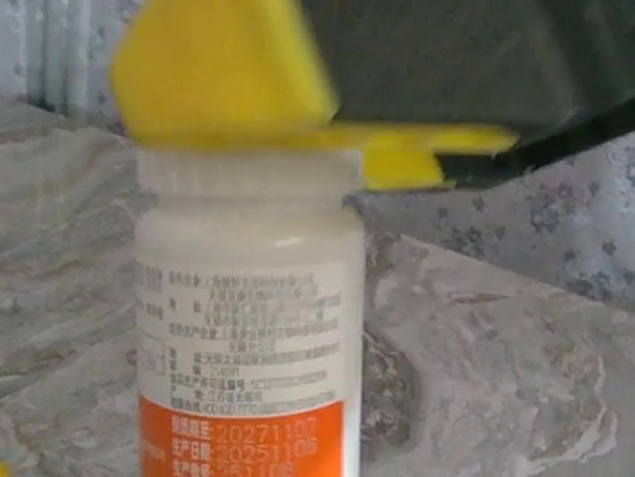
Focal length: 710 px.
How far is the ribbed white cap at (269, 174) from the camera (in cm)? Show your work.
Physical size ≈ 3.8 cm
Opposite edges: (138, 173), (359, 175)
Size in pixels = sqrt((359 - 138)^2 + (175 - 173)^2) = 221 px
Distance = focal length * physical size / size in pixels = 710 * 3.8 / 221 = 12.2 cm
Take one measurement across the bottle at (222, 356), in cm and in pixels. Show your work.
Physical size ≈ 4.0 cm
Opposite edges: (139, 356), (361, 356)
Size in pixels = 361 - 139 = 222 px
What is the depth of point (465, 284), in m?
0.521
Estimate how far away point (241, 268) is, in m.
0.115
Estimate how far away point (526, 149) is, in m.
0.156
